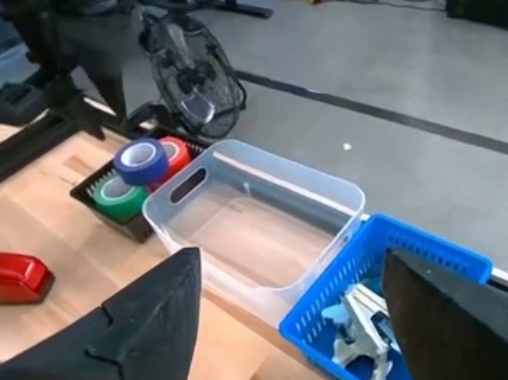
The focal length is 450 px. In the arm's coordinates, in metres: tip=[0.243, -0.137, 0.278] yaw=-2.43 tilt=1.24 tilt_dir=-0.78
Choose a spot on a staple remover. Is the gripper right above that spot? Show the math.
Staple remover: at (359, 326)
Spot straight below the gripper: below the image
Error right in the image ≈ 0.019 m
Error up in the image ≈ 0.134 m
Image right, in the arm's axes = (cos(yaw), sin(yaw)) = (cos(-2.43), sin(-2.43)) = (-0.757, -0.653)
Image up, in the arm's axes = (-sin(yaw), cos(yaw)) = (0.653, -0.757)
Move = error right · image right + error up · image up = 0.019 · (-0.757, -0.653) + 0.134 · (0.653, -0.757) = (0.073, -0.114) m
Target = tip + move = (0.243, -0.137) + (0.073, -0.114) = (0.316, -0.251) m
Length of the move = √(0.073² + (-0.114)²) = 0.135 m
Lined up (within 0.02 m)? 0.135 ≥ 0.02, so no
